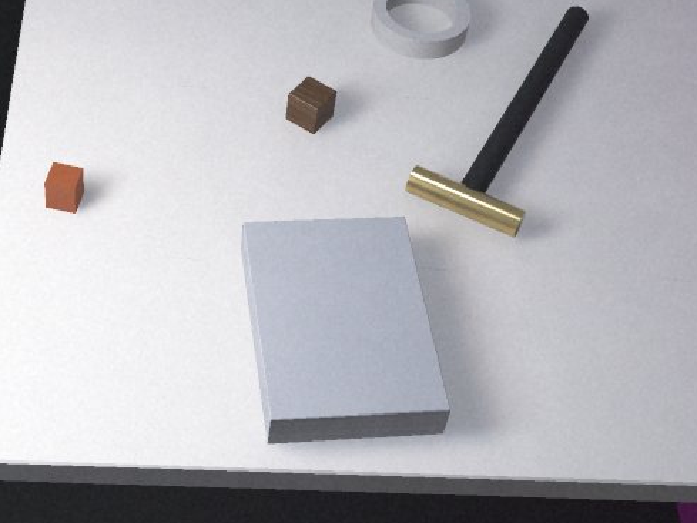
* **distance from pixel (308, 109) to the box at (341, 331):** 0.9 feet
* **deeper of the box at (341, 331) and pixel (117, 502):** pixel (117, 502)
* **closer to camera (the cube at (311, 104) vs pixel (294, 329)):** pixel (294, 329)
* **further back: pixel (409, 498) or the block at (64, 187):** pixel (409, 498)
